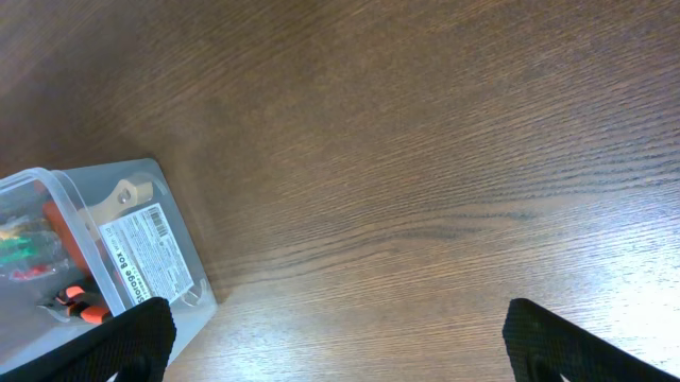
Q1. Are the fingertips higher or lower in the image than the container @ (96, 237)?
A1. Lower.

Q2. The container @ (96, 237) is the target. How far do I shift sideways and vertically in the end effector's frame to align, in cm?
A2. left 17.0 and down 5.9

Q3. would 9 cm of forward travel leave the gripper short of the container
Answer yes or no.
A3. Yes.

